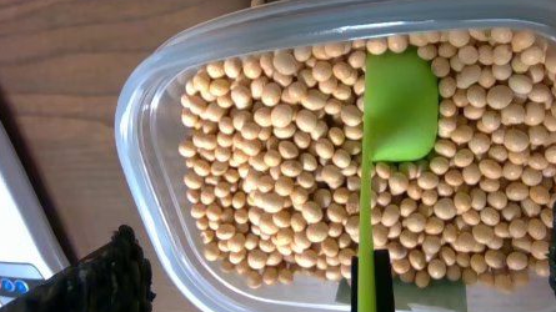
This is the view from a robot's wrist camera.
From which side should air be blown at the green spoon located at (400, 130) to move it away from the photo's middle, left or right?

left

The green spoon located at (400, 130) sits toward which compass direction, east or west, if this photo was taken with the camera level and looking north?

east

